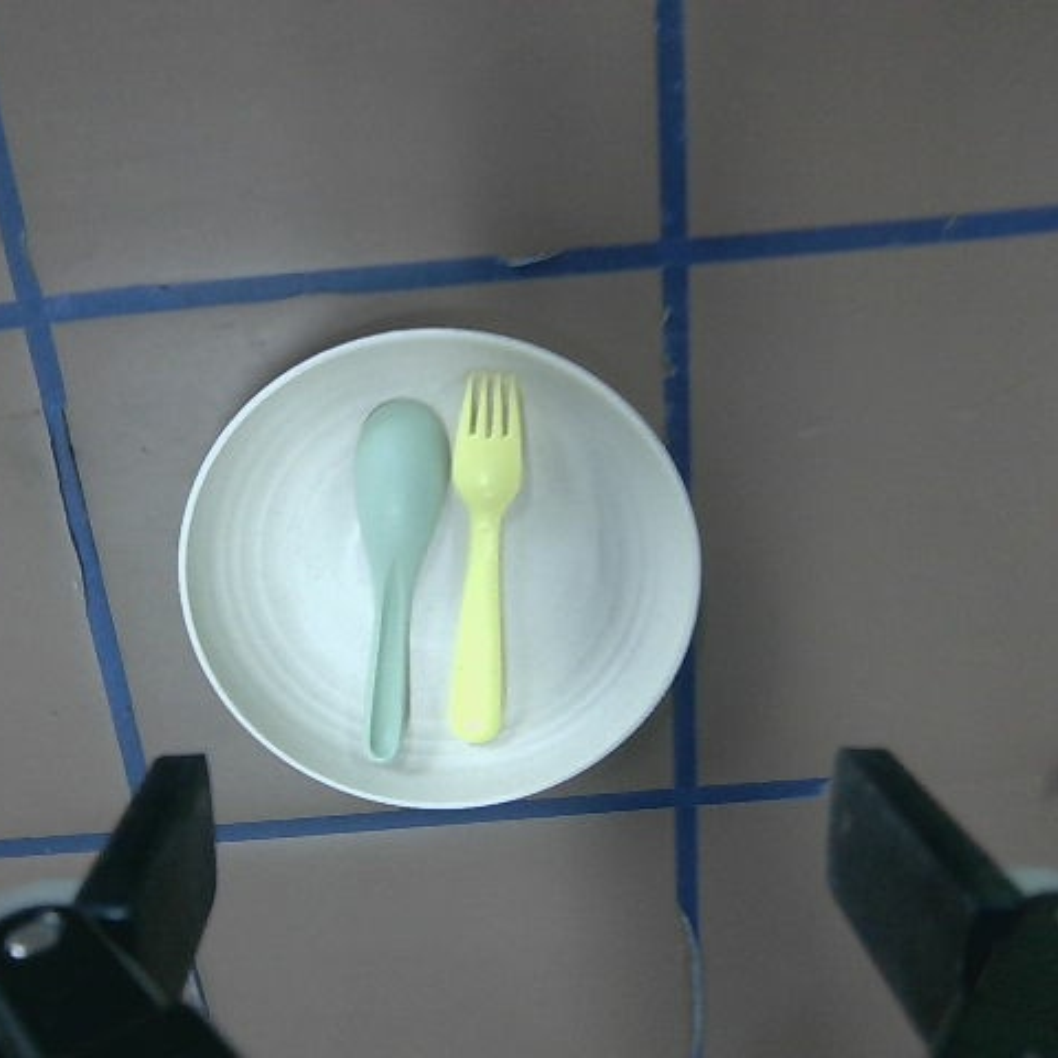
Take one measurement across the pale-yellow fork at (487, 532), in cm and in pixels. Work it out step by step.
True span ≈ 15.0 cm
Edges: (485, 744), (489, 373)
Apparent span = √((489 - 485)² + (744 - 373)²) = 371 px
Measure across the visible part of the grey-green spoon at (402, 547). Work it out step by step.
True span ≈ 14.5 cm
Edges: (402, 400), (402, 748)
Apparent span = 748 - 400 = 348 px
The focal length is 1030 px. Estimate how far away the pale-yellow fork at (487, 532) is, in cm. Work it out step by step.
Depth = focal length · true span / apparent span = 1030 · 15.0 / 371 = 41.6 cm
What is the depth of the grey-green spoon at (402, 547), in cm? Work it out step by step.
Depth = focal length · true span / apparent span = 1030 · 14.5 / 348 = 42.9 cm
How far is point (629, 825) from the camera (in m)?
0.46
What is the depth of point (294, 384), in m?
0.38
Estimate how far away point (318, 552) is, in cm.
41.3
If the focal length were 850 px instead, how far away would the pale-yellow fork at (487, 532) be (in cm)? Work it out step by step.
Depth = focal length · true span / apparent span = 850 · 15.0 / 371 = 34.4 cm
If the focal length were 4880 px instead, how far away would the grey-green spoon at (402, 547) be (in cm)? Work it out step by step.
Depth = focal length · true span / apparent span = 4880 · 14.5 / 348 = 203.3 cm
